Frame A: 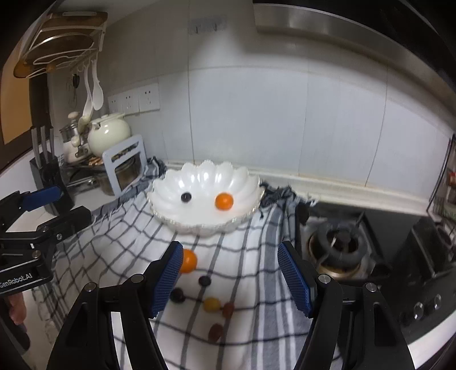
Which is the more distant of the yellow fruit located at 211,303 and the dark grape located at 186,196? The dark grape
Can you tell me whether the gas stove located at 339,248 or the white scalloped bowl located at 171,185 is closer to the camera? The gas stove
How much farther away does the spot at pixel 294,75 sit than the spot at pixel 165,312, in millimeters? 126 millimeters
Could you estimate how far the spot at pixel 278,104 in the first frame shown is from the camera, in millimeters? 409 millimeters
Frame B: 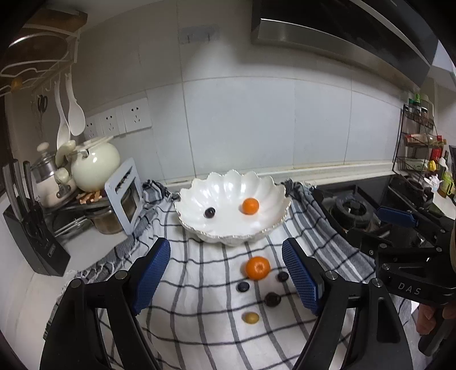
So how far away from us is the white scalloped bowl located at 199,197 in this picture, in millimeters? 491 millimeters
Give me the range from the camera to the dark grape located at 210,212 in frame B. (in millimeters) 442 millimeters
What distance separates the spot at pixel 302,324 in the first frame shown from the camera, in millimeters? 192 millimeters
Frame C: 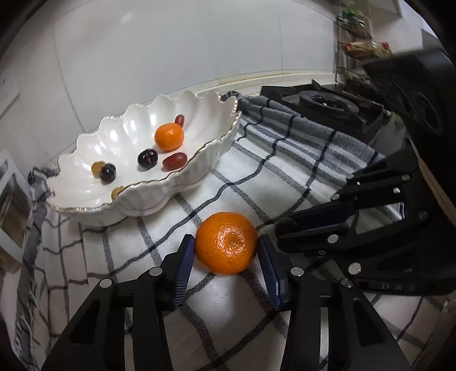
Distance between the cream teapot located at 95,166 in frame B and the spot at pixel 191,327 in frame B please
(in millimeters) 408 millimeters
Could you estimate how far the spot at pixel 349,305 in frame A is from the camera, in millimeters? 58 millimeters
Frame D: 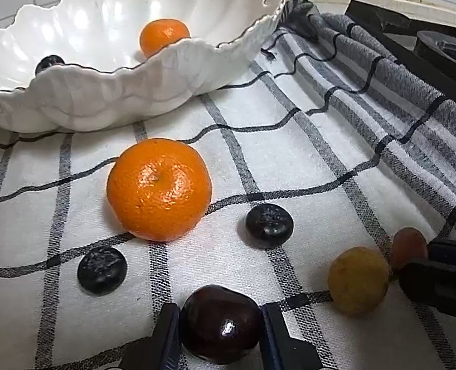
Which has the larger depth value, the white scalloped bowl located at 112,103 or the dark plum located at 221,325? The white scalloped bowl
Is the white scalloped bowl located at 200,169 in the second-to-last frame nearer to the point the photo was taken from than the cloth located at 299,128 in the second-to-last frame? Yes
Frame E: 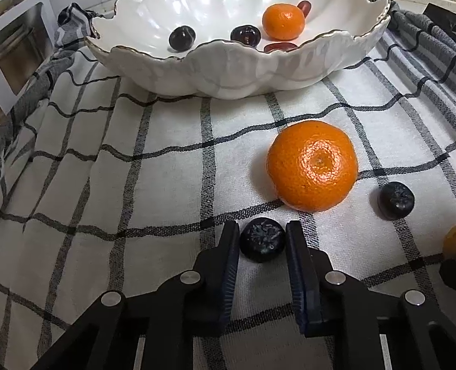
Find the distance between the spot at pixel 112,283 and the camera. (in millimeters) 126 millimeters
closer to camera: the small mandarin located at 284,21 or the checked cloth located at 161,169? The checked cloth
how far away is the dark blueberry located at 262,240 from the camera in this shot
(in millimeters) 119 millimeters
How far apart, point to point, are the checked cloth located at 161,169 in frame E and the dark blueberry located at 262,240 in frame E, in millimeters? 83 millimeters
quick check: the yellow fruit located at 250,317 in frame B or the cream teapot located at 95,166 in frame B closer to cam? The yellow fruit
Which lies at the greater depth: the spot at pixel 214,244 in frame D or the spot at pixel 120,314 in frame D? The spot at pixel 214,244 in frame D
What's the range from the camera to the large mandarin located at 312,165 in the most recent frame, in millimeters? 114 millimeters
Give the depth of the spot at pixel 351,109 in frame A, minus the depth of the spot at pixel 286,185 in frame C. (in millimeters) 176 millimeters
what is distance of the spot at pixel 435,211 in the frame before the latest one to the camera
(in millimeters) 162 millimeters
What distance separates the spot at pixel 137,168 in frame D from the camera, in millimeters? 139 millimeters
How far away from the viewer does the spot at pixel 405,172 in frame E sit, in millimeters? 138 millimeters
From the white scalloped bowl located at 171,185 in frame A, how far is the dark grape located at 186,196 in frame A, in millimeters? 62 millimeters
